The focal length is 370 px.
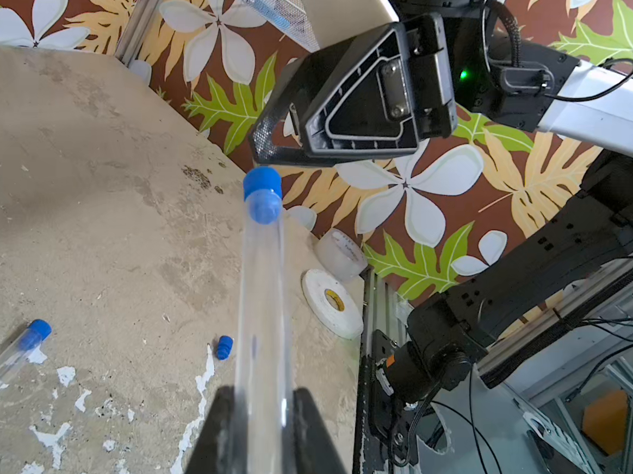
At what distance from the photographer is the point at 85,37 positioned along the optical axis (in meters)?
0.64

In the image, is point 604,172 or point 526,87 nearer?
point 526,87

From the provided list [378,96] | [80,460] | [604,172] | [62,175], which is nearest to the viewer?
[378,96]

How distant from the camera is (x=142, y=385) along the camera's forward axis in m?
0.31

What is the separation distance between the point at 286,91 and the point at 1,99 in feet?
1.45

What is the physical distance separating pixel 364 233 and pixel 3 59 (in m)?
0.71

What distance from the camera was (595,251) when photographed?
448mm

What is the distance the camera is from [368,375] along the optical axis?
0.56m

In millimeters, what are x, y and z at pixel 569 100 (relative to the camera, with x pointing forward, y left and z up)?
(312, -195, 102)

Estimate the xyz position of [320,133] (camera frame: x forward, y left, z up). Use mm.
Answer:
(172, -1, 46)

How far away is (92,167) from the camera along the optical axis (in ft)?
1.43

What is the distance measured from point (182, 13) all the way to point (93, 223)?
1.862 feet

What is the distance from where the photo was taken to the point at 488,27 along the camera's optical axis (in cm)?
26.6

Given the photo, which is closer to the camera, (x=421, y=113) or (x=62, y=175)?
(x=421, y=113)

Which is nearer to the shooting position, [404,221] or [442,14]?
[442,14]

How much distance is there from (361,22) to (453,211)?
608 mm

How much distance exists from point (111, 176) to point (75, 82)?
0.728 ft

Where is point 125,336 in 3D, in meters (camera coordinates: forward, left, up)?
(0.326, 0.178, -0.087)

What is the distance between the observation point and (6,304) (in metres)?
0.27

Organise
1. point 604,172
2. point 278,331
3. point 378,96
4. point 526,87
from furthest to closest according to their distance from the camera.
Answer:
point 604,172 → point 526,87 → point 378,96 → point 278,331

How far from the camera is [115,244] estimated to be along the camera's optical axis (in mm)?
385

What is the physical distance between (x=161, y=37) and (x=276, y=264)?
2.764 ft

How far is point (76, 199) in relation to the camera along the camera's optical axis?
0.39 metres
